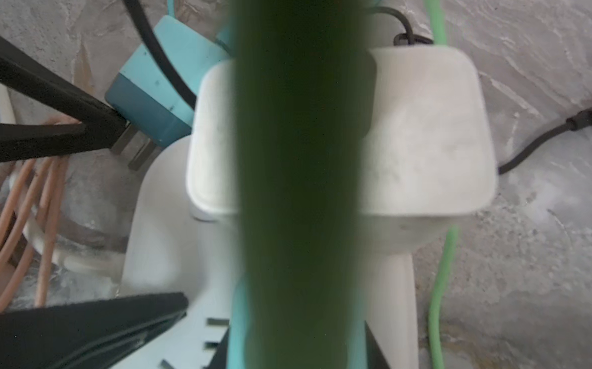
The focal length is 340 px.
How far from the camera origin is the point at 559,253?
0.437 ft

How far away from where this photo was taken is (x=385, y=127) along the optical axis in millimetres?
60

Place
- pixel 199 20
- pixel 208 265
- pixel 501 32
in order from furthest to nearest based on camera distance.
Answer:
1. pixel 199 20
2. pixel 501 32
3. pixel 208 265

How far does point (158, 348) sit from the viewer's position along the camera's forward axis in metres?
0.110

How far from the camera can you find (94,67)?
179 mm

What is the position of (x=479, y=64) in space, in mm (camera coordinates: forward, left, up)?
(155, -85, 53)

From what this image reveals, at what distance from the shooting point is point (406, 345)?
104 millimetres

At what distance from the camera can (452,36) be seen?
16.0 centimetres

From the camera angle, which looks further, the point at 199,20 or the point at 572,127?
the point at 199,20

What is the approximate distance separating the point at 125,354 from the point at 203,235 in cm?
3.8

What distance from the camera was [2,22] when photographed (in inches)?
7.73

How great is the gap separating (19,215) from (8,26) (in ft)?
0.431

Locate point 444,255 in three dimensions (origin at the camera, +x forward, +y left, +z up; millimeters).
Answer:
(137, -58, -25)

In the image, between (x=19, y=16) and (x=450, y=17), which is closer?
(x=450, y=17)

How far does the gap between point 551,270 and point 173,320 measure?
13.6cm

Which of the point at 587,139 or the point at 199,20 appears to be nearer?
the point at 587,139

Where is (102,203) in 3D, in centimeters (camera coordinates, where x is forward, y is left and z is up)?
(15.9, 9.2, -0.8)

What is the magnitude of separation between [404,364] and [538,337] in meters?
0.060

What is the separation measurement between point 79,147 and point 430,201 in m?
0.139

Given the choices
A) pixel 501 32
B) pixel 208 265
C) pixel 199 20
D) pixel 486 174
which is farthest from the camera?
pixel 199 20

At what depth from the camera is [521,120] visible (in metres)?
0.147

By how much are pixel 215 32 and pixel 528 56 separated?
154 mm

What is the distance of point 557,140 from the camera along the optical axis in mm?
143
